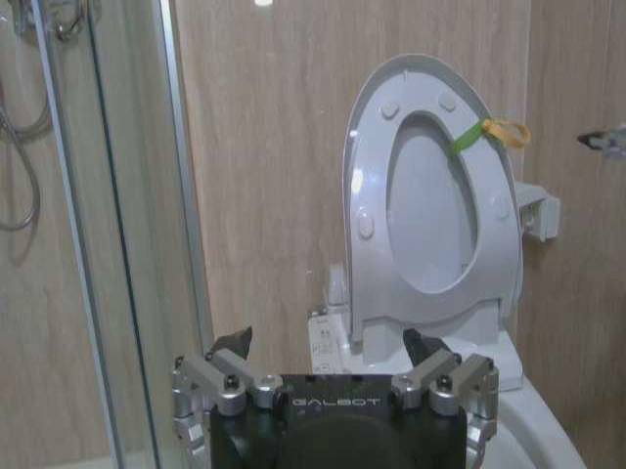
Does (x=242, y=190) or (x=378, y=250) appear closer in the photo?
(x=378, y=250)

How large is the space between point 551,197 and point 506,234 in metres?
0.42

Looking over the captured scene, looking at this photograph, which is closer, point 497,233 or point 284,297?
point 497,233

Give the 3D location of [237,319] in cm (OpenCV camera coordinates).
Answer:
(-25.4, 20.8, 103.8)

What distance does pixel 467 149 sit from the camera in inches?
27.51

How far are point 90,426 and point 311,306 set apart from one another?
780 mm

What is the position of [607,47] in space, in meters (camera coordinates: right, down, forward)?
(0.709, -0.340, 0.761)

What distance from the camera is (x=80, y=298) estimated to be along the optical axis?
0.98 metres

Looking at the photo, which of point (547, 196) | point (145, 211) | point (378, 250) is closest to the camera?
point (378, 250)

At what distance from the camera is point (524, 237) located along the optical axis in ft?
3.54

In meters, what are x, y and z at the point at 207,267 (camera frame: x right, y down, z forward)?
(-0.343, 0.076, 1.019)

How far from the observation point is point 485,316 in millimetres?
742

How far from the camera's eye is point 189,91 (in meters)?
0.94

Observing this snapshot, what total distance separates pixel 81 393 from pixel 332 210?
919mm

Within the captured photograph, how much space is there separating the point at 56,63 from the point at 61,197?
16.96 inches

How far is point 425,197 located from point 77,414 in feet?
3.87

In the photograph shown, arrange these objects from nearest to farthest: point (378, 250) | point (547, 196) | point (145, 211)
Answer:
point (378, 250) → point (145, 211) → point (547, 196)

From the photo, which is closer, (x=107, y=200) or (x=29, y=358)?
(x=107, y=200)

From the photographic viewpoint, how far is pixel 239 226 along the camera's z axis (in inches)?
39.69

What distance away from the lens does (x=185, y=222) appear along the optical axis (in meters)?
0.95

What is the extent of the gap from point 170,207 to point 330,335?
0.55 metres

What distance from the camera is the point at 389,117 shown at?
2.299 ft

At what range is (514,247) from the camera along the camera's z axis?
0.68 m
